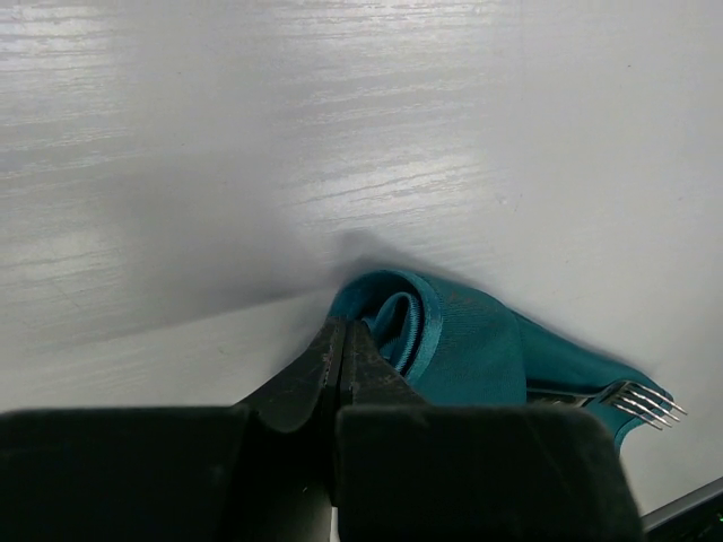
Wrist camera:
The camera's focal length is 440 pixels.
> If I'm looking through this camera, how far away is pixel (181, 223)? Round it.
approx. 13 centimeters
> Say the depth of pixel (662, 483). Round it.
approx. 42 centimeters
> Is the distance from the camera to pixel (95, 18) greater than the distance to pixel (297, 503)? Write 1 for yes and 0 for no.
1
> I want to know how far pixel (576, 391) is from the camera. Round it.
approx. 24 centimeters
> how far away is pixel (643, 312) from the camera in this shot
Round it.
approx. 25 centimeters
